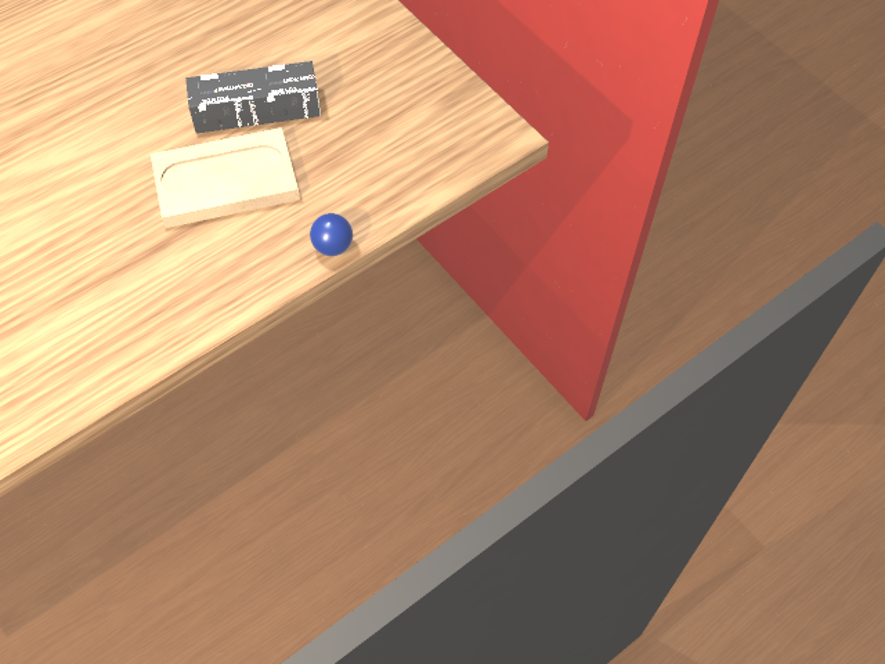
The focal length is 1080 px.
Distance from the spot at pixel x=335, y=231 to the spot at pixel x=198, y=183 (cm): 16.8 centimeters
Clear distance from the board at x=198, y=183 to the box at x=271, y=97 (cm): 2.3 centimeters
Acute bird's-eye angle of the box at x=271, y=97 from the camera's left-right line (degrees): 11 deg
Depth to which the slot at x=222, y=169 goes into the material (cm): 0.4 centimeters
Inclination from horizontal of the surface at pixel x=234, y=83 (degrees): 0 deg
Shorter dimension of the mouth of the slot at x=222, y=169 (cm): 4.3 centimeters
